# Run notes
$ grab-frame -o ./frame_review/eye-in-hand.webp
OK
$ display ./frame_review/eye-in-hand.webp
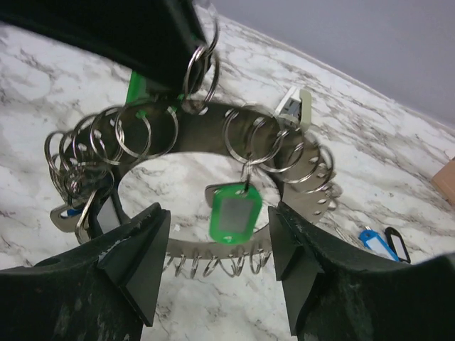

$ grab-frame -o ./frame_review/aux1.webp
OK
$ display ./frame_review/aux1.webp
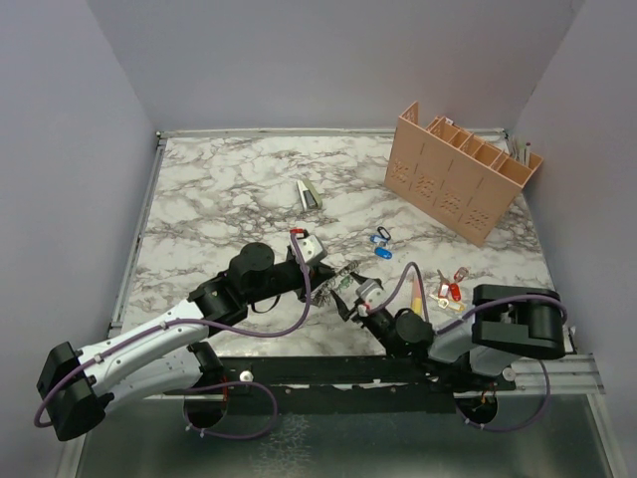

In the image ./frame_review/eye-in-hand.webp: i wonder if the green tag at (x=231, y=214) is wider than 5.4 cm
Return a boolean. false
